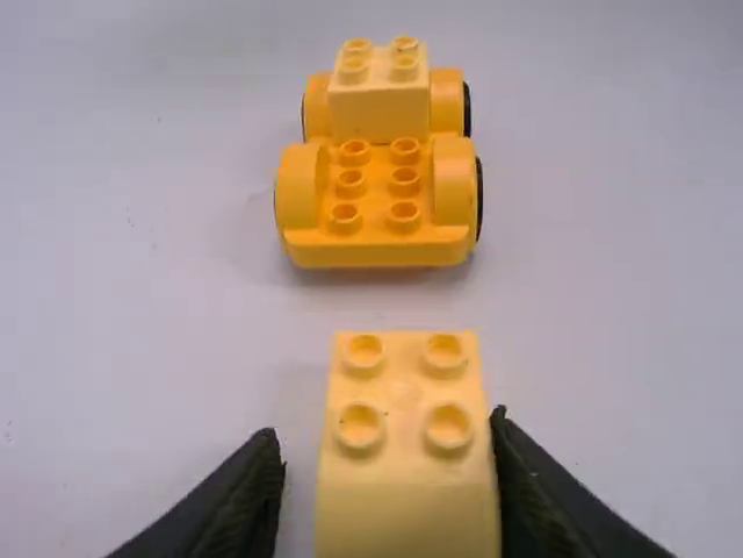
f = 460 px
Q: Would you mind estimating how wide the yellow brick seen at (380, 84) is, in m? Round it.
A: Roughly 0.03 metres
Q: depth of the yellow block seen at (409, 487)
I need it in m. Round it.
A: Roughly 0.08 metres
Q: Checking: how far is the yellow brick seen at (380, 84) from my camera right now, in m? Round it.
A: Roughly 0.14 metres
